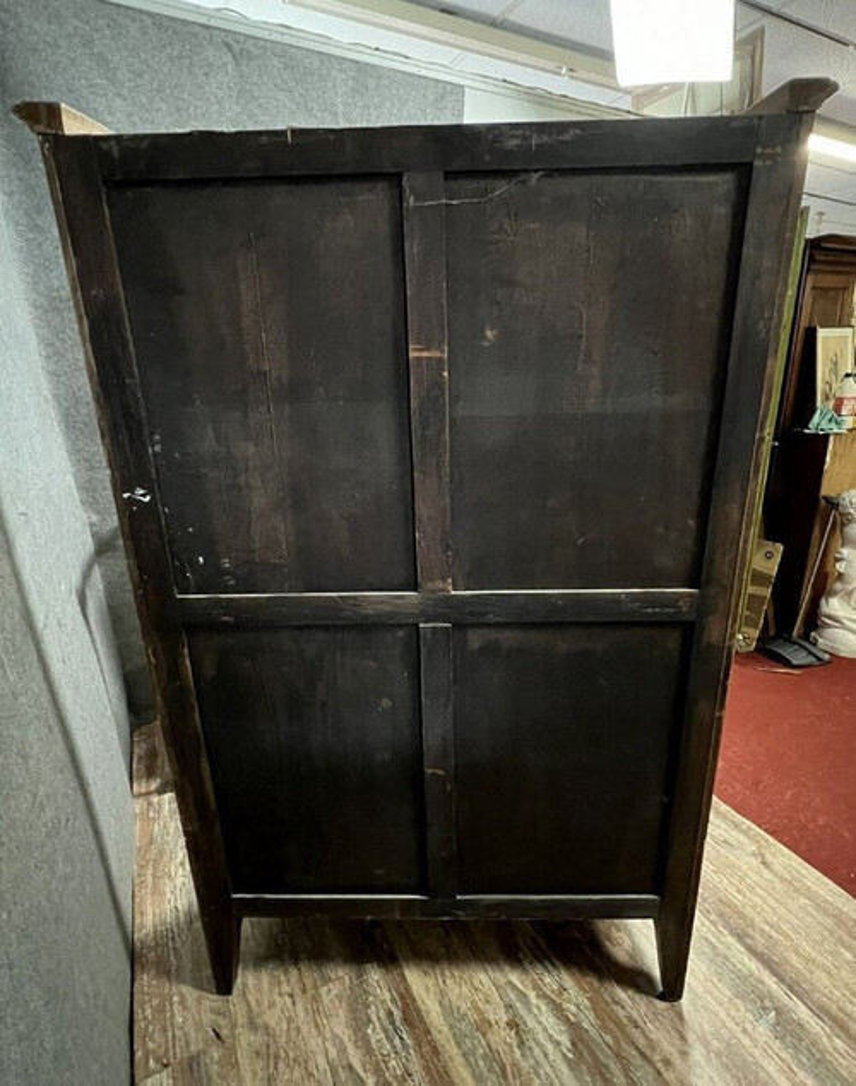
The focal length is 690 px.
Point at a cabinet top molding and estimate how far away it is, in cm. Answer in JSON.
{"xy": [766, 105], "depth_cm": 122.7}
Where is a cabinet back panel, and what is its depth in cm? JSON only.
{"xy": [588, 372], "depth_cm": 134.1}
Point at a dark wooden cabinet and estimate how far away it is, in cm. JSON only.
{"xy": [435, 495], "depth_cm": 140.6}
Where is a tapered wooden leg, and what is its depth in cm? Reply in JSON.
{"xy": [671, 958], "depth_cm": 175.1}
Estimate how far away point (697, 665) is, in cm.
150.4
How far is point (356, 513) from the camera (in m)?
1.440
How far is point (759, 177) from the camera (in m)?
1.208
